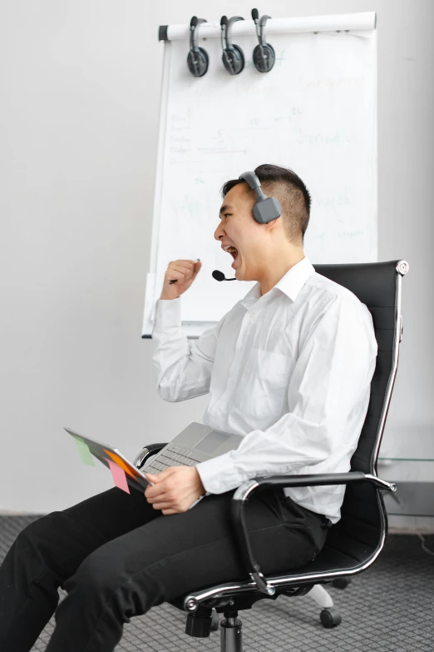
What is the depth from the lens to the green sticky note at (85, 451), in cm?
132.9
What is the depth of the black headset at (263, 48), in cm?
221.1
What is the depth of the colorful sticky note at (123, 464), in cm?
116.6
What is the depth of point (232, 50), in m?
2.223
